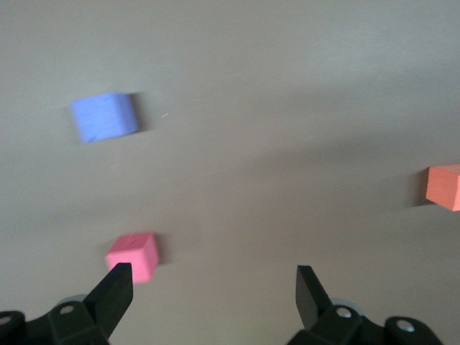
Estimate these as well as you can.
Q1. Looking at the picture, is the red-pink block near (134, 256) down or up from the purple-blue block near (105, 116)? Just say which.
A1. down

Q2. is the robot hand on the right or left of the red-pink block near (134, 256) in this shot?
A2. right

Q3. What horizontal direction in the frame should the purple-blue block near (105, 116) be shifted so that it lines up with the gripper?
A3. right

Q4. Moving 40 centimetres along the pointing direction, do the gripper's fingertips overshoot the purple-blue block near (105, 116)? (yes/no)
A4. yes

